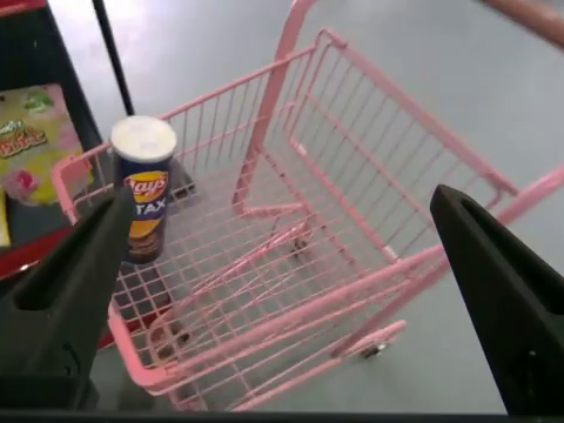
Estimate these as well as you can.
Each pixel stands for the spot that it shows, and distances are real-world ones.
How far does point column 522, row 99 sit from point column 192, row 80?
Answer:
It comes to 1.45 metres.
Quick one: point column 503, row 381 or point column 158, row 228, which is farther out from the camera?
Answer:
I think point column 158, row 228.
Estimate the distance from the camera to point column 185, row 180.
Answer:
1.32 metres, roughly.
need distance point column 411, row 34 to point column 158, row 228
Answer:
It's about 1.89 metres.
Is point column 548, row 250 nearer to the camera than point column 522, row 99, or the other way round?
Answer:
It looks like point column 548, row 250 is nearer.
